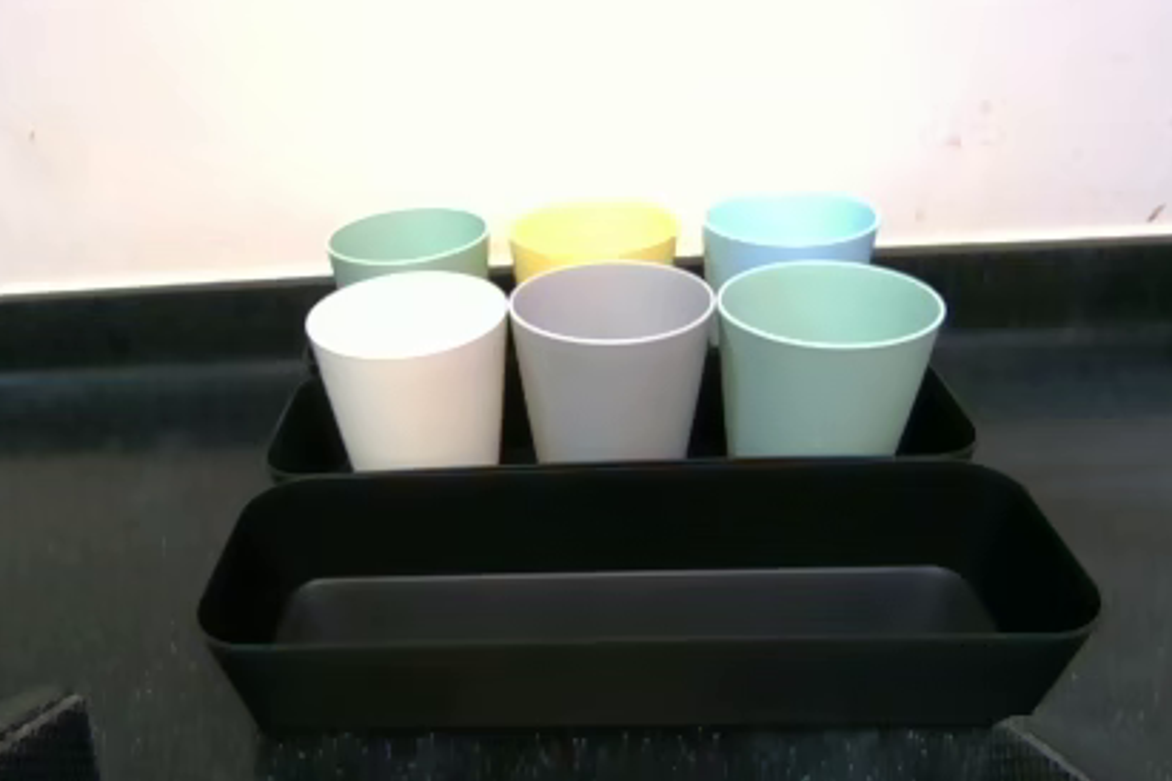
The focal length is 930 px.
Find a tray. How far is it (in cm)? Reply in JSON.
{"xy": [856, 591], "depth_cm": 32.1}
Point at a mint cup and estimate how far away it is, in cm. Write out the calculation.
Location: (799, 352)
Edge pixels: (722, 359), (928, 359)
Size in the image = 928 - 722 = 206 px
Physical size ≈ 6.5 cm
Distance from the camera = focal length × physical size / size in the image = 930 × 6.5 / 206 = 29.3 cm
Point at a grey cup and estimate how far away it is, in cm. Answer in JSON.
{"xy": [608, 317], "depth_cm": 36.4}
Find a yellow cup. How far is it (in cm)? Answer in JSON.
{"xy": [583, 232], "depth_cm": 41.9}
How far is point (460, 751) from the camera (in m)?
0.281
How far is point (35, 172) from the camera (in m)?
0.482
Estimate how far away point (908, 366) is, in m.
0.299
